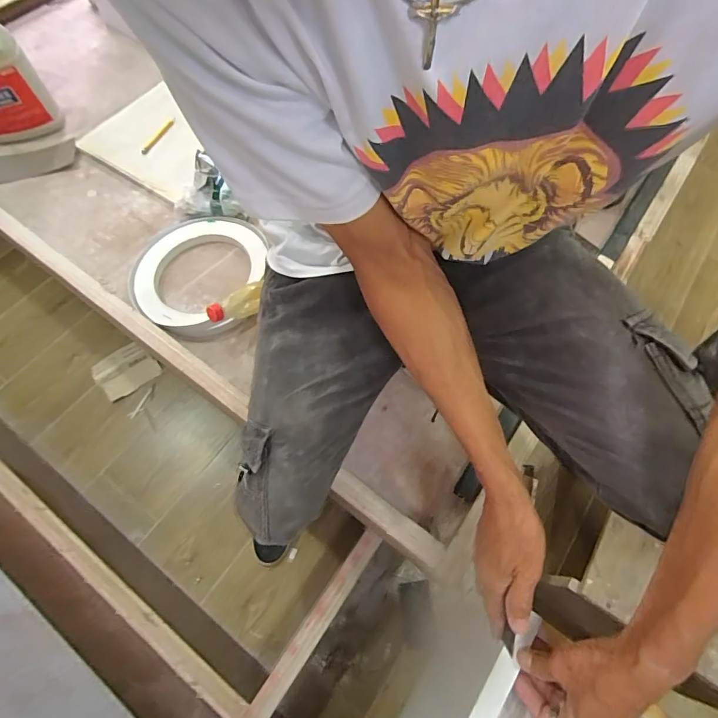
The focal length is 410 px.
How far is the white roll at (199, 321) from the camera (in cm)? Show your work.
Edge pixels: (130, 277), (262, 277)
Real size ≈ 26.0 cm
Apparent size = 262 − 130 = 132 px
Depth = focal length × real size / apparent size = 410 × 26.0 / 132 = 80.8 cm
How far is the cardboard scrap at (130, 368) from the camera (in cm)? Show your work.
Edge pixels: (100, 388), (151, 355)
Real size ≈ 16.2 cm
Apparent size = √((151 − 100)² + (388 − 355)²) = 61 px
Depth = focal length × real size / apparent size = 410 × 16.2 / 61 = 108.9 cm
